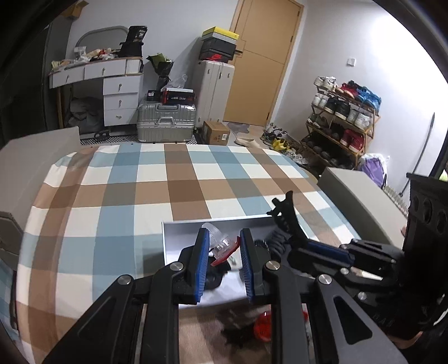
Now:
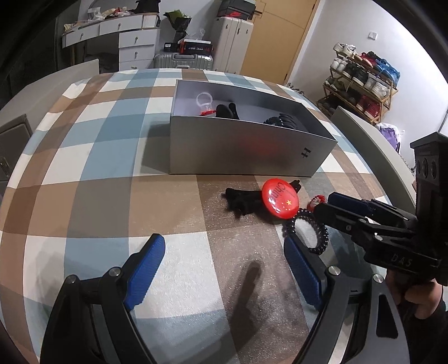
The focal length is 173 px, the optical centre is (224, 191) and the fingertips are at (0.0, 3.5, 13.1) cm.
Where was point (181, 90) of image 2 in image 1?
[169, 230]
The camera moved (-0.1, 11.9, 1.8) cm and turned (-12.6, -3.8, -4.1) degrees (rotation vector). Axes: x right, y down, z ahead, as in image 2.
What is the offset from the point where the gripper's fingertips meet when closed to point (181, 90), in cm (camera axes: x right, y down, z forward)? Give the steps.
In image 1: (169, 230)
Lens distortion: too large to triangulate
Estimated depth ≈ 17.8 cm
Right of the camera ≈ -5.2 cm
Down from the camera ≈ -12.2 cm
Offset = (right, down, depth) − fingertips = (-5.2, -12.2, 17.8) − (0.0, 3.5, 13.1) = (-5.2, -15.7, 4.7) cm
Would closing now pinch that exact spot? no
